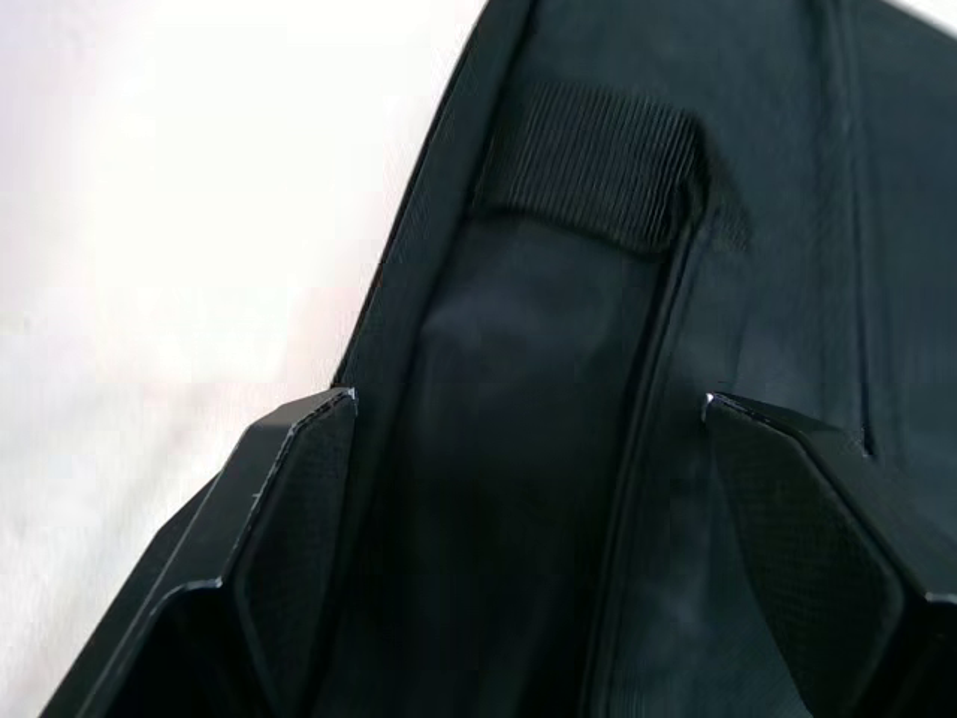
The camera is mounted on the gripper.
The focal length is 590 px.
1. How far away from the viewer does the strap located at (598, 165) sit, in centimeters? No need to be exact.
Around 11 cm
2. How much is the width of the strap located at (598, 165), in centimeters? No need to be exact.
Around 4 cm
